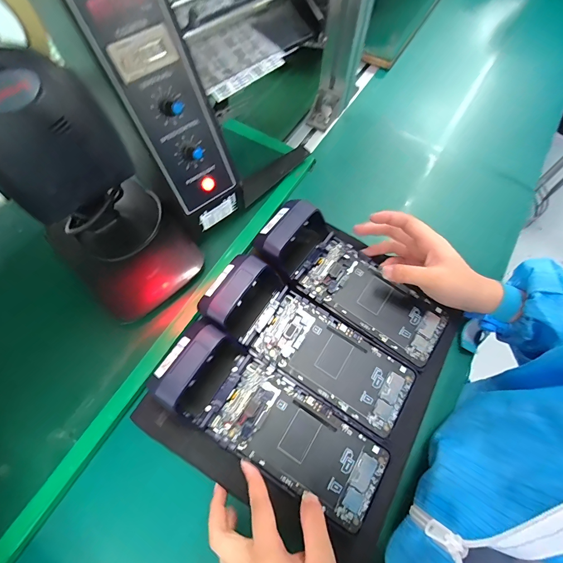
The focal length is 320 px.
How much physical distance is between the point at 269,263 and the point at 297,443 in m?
0.18

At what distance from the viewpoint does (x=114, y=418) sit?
0.983ft

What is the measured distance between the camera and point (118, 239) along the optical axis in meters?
0.36

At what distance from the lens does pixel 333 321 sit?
0.34m

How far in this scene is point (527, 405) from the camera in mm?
226

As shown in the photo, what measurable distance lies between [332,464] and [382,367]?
0.10 meters

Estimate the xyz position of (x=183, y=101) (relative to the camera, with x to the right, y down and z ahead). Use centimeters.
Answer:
(-8.5, -15.7, 27.9)

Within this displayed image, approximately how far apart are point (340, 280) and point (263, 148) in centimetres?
23.4

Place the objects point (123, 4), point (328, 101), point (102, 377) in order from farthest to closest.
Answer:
point (328, 101) → point (102, 377) → point (123, 4)

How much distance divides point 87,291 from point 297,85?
0.48 metres

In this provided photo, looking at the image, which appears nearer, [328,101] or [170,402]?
[170,402]

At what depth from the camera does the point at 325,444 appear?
0.971ft

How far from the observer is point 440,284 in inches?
12.27

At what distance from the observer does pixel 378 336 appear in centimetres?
33.9

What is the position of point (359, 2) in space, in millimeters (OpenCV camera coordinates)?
(88, -314, 361)

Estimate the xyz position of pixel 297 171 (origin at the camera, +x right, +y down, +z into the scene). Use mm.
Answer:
(22, -150, 436)

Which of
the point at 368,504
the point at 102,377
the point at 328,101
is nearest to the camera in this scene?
the point at 368,504

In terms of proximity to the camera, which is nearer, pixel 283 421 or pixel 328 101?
pixel 283 421

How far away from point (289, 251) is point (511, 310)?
0.775ft

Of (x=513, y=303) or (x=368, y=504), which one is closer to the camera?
(x=368, y=504)

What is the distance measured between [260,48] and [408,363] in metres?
0.34

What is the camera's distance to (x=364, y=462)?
0.29m

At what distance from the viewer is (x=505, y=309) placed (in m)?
0.32
